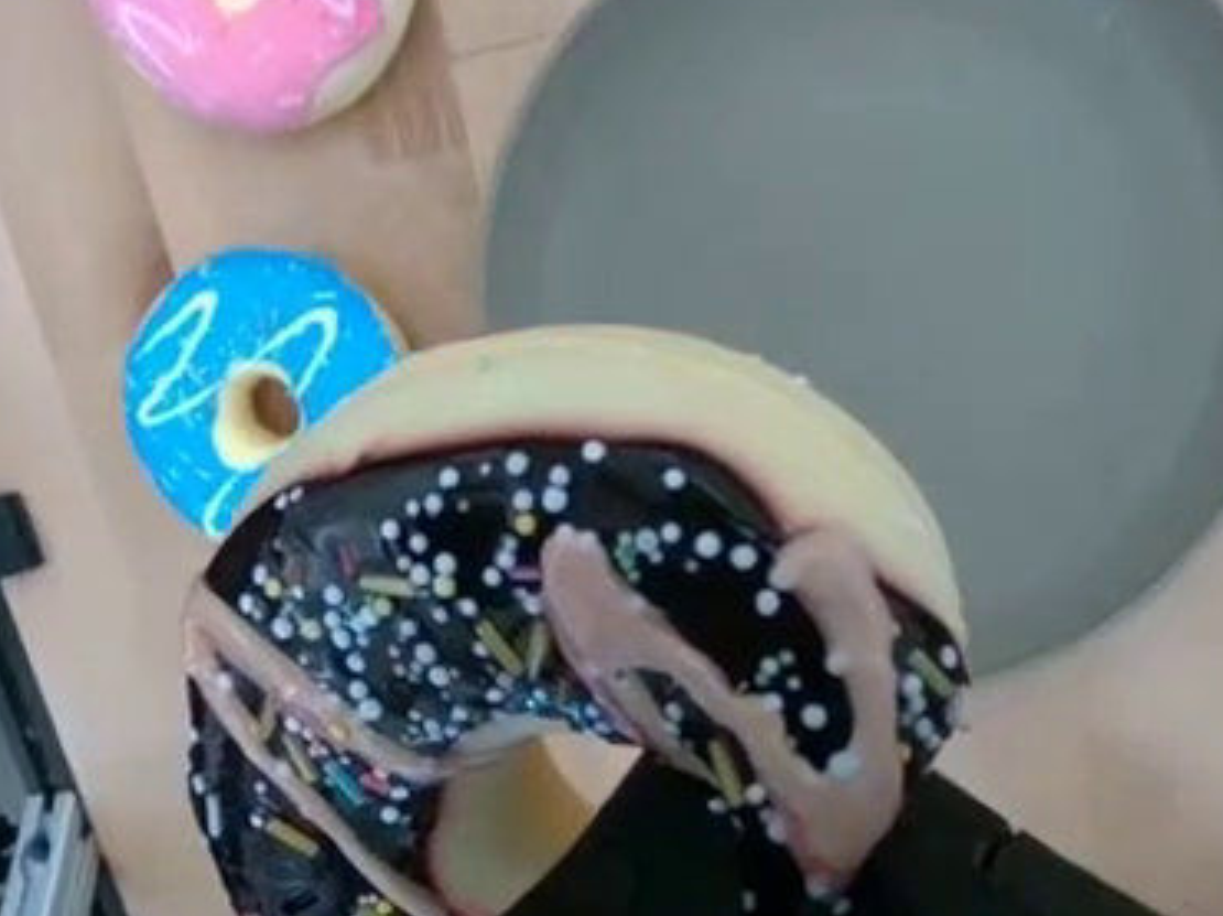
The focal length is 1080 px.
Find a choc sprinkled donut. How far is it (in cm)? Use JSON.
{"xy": [583, 537], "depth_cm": 8.1}
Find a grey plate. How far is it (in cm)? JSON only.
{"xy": [907, 170], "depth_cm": 26.5}
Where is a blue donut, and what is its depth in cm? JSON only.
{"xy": [262, 315], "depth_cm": 27.4}
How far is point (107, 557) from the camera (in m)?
0.332
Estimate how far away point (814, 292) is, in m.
0.277
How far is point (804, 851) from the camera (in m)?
0.081
